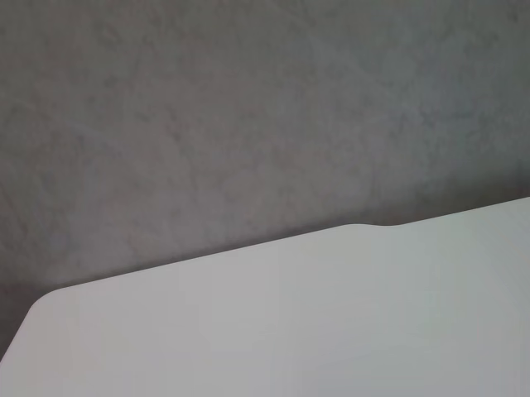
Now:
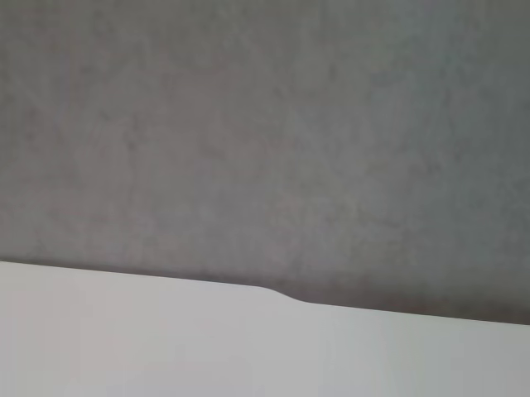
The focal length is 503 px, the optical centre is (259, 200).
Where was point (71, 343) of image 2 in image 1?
[187, 333]
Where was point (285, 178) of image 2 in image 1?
[331, 111]
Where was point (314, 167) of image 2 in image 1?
[356, 88]
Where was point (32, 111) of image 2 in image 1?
[74, 138]
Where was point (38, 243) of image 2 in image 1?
[130, 251]
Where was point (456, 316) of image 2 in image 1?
out of view
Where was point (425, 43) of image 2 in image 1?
out of view
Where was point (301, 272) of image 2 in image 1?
[382, 196]
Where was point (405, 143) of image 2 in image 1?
[447, 25]
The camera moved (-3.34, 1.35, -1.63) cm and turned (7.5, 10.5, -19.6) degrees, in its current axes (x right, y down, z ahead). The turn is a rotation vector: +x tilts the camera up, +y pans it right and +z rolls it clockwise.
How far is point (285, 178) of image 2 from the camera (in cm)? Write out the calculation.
Same point in image 1: (331, 111)
Lens distortion: small
Without the rotation = (331, 111) rotated by (-7.5, -10.5, 19.6) degrees = (254, 190)
Parallax in x = 254 - 285 = -31 px
Pixels from centre = 254 - 259 = -5 px
Depth = (focal length * move right - pixels from centre * move ahead) / parallax = (503 * (-3.34) - (-5) * (-1.63)) / (-31) = (-1680.02 - 8.15) / (-31) = -1688.17 / (-31) = 54.5 cm
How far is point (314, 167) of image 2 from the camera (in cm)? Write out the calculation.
Same point in image 1: (356, 88)
Lens distortion: small
Without the rotation = (356, 88) rotated by (-7.5, -10.5, 19.6) degrees = (283, 178)
Parallax in x = 283 - 314 = -31 px
Pixels from centre = 283 - 259 = 24 px
Depth = (focal length * move right - pixels from centre * move ahead) / parallax = (503 * (-3.34) - 24 * (-1.63)) / (-31) = (-1680.02 - (-39.12)) / (-31) = -1640.9 / (-31) = 52.9 cm
